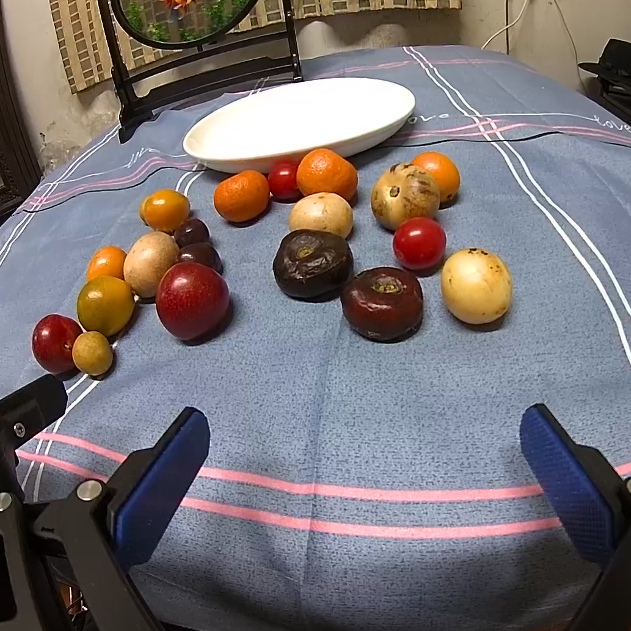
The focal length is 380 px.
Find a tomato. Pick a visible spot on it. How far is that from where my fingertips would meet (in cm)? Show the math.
Where the fingertips would meet: pixel (369, 406), depth ≈ 12.9 cm
Tomato: pixel (419, 238), depth ≈ 20.4 cm
Ahead = object depth − fingertip depth = 20.4 − 12.9 = 7.5 cm
Right of the fingertips ≈ 2.9 cm
Down from the fingertips ≈ -7.2 cm
Straight-line distance = √(ahead² + right² + down²) = √(7.5² + 2.9² + (-7.2)²) = 10.8 cm
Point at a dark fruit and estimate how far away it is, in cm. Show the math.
Pixel: (382, 299)
Edges: (343, 311), (422, 298)
Size in the image = √((422 − 343)² + (311 − 298)²) = 80 px
Actual size ≈ 3.9 cm
Distance = focal length × actual size ÷ size in the image = 380 × 3.9 ÷ 80 = 18.5 cm
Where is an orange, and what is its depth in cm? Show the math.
Pixel: (325, 172)
Edges: (297, 169), (357, 177)
Size in the image = √((357 − 297)² + (177 − 169)²) = 61 px
Actual size ≈ 4.3 cm
Distance = focal length × actual size ÷ size in the image = 380 × 4.3 ÷ 61 = 26.8 cm
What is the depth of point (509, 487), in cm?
11.7
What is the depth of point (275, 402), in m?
0.159
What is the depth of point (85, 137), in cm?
115.1
